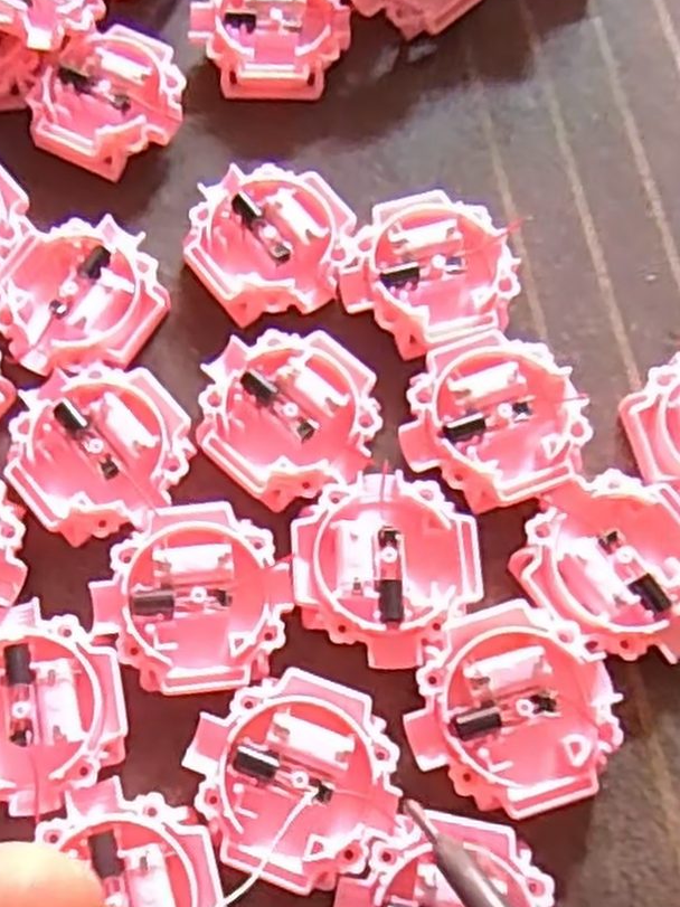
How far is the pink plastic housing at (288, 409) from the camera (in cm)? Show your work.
Endpoints: (197, 426), (382, 425)
True span ≈ 5.6 cm
Apparent span = √((382 - 197)² + (426 - 425)²) = 185 px
Focal length ≈ 900 px
Distance = focal length · true span / apparent span = 900 · 5.6 / 185 = 27.2 cm
